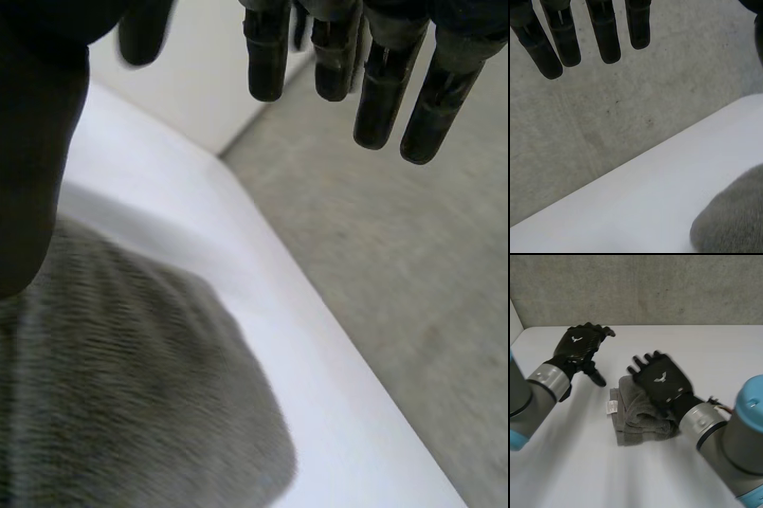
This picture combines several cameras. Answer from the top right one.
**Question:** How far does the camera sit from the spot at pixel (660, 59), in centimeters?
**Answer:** 74.9 cm.

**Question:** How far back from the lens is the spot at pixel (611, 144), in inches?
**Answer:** 26.4 in.

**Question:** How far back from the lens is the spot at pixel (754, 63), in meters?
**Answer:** 0.967 m.

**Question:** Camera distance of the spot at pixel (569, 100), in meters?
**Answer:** 0.617 m.

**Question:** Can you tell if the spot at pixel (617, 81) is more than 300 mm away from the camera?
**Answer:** Yep.

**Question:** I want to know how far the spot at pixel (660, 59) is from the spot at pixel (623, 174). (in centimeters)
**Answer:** 37.4 cm.

